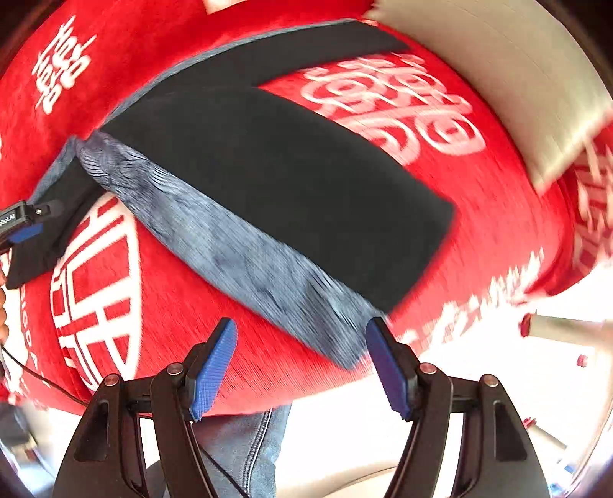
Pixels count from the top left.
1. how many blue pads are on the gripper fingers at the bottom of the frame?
There are two blue pads, one on each finger.
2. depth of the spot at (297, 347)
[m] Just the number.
0.157
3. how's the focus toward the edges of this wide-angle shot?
Soft and blurry toward the edges.
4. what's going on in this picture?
A black gripper with blue pads is in front of a folded black and grey garment lying on red fabric with large white characters, with part of a second gripper at the left edge.
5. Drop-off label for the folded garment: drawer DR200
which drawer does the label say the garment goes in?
The label says drawer DR200.
